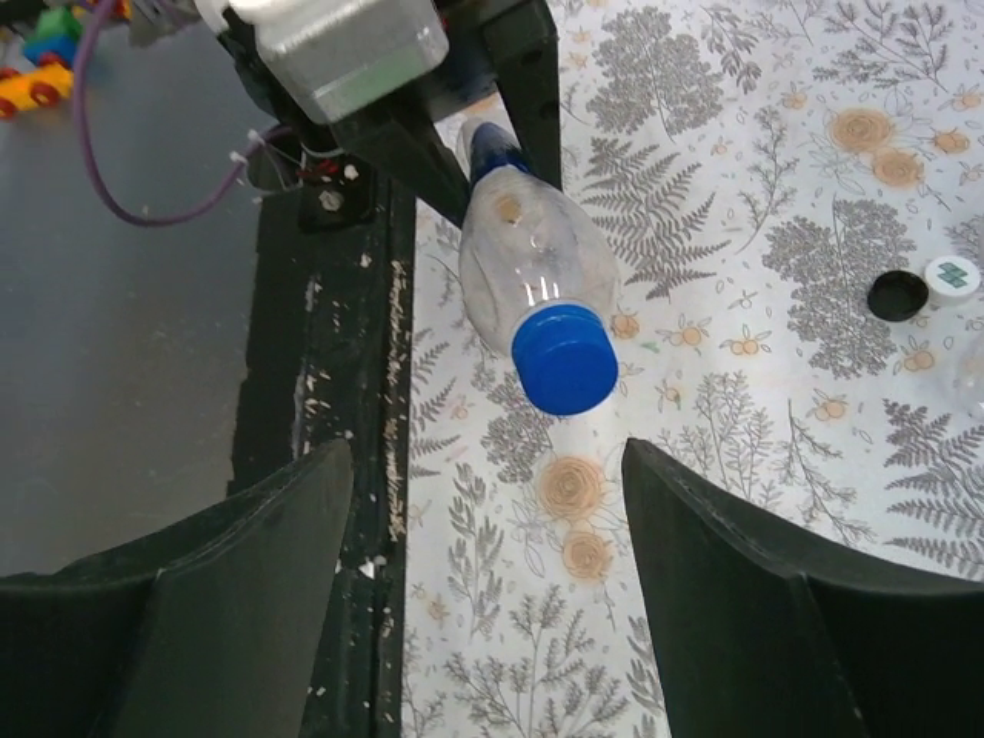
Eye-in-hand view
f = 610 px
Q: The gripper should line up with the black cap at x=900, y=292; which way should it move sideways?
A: right
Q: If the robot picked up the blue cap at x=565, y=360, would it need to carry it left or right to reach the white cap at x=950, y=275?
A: right
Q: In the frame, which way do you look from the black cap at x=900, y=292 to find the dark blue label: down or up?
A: up
